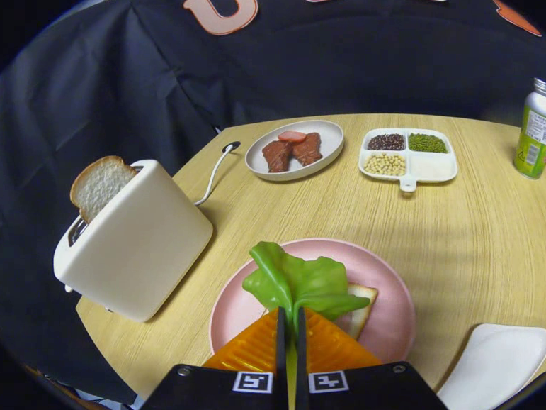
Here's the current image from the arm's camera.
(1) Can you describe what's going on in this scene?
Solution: A gripper with orange fingers is holding green lettuce over a plate with bread on it, on a light wooden table. Around it are a toaster with a slice of bread, a dish of meat, a divided dish of beans or grains, and a bottle. Dark fabric hangs behind the table.
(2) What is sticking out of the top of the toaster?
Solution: A slice of bread is sticking out of the toaster.
(3) Quick one: depth of the spot at pixel <117, 169>? Report lengths in centimetres. Round it. Just the number.
Solution: 25
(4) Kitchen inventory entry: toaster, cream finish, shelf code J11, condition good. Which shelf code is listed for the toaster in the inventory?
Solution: The toaster's listed shelf code is J11.
(5) From this vantage point, how far off is the bread slice near <358, 322>? Report lengths in centimetres. Round it. Just the number.
Solution: 17
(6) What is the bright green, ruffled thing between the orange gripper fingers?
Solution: It is a leaf of lettuce, possibly a play-food one.
